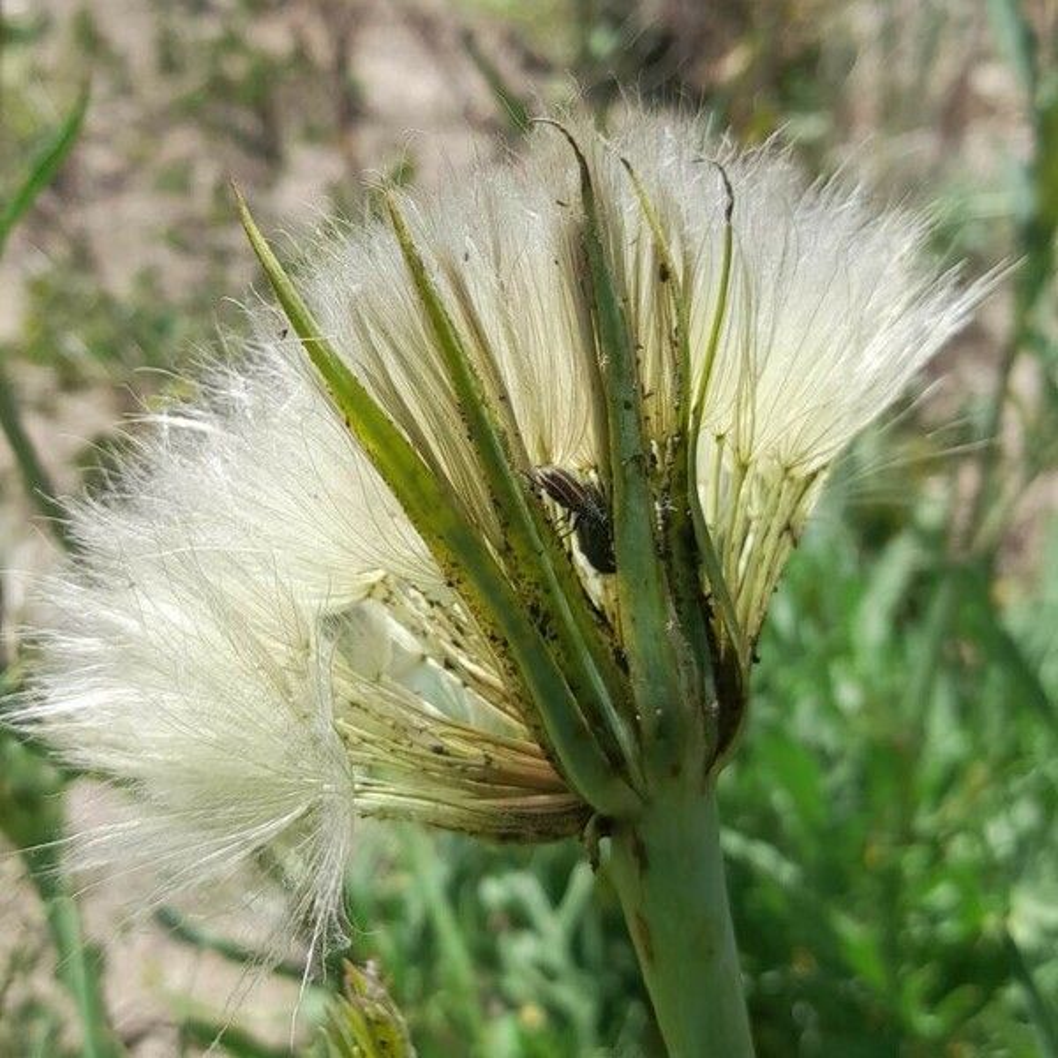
distance from the thick green stem at x=683, y=923 to the white fluffy pappus at x=328, y=579:
4.1 centimetres
the green pointed bract at x=632, y=503 camera distance:
17.2 centimetres
the green pointed bract at x=632, y=503–the spot at x=692, y=838 distance:
2.6 centimetres
sensor-to-white fluffy pappus distance:
19.1 centimetres
depth to the thick green stem:
17.7 centimetres
the spot at x=692, y=838 depth (from camera):
17.7 centimetres
